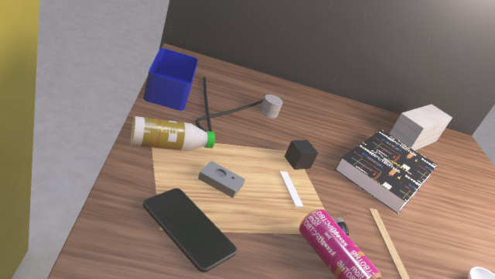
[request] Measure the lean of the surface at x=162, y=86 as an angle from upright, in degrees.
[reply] 0
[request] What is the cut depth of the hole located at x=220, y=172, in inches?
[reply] 0.2
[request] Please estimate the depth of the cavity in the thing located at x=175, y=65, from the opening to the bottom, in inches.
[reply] 2.4
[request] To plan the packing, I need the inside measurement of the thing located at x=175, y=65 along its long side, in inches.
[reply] 5.0
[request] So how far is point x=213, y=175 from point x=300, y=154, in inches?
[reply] 7.3
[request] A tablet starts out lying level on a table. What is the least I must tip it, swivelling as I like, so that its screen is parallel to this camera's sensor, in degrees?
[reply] 58
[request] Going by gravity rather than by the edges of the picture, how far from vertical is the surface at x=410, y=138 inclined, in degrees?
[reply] 0
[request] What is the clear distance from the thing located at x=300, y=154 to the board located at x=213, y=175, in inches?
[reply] 5.2
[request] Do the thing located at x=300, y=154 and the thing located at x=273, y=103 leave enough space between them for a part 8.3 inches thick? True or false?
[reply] False
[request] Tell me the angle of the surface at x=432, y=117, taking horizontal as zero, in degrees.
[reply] 0
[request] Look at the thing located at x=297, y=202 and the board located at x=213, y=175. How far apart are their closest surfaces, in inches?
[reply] 3.4
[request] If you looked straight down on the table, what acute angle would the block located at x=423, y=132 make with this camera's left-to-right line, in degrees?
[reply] 41
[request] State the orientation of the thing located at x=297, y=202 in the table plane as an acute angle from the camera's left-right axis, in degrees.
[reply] 75
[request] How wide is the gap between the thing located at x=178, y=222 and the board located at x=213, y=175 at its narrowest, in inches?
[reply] 2.0
